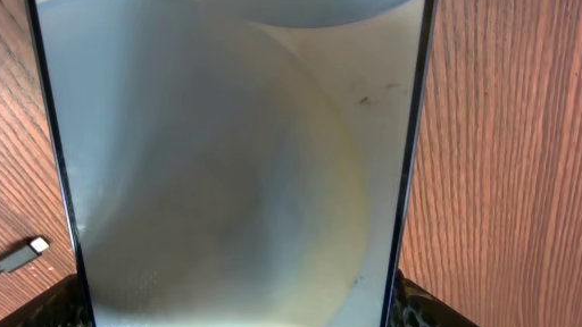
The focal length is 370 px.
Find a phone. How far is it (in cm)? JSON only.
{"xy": [232, 68], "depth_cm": 6.7}
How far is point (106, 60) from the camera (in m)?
0.066
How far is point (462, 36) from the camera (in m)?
0.157
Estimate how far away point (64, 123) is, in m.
0.070
